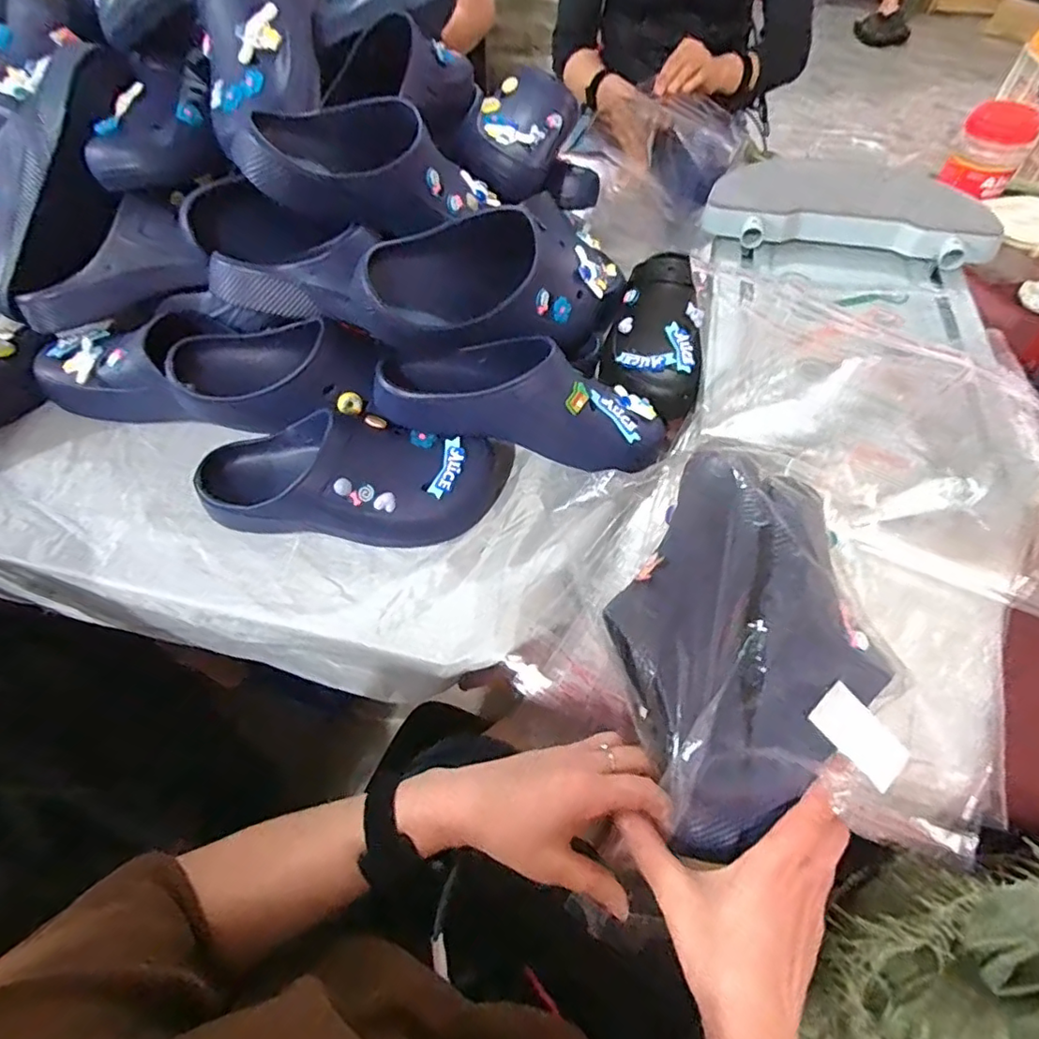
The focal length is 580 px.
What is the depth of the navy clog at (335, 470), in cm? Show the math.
Edge pixels: (200, 462), (500, 495)
Actual size ~ 29.4 cm
Apparent size = sqrt((500 - 200)**2 + (495 - 462)**2) = 302 px
Distance = focal length * actual size / apparent size = 580 * 29.4 / 302 = 56.5 cm
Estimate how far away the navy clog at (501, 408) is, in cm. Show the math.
Edge pixels: (375, 372), (669, 442)
Actual size ~ 29.7 cm
Apparent size = sqrt((669 - 375)**2 + (442 - 372)**2) = 302 px
Distance = focal length * actual size / apparent size = 580 * 29.7 / 302 = 57.0 cm
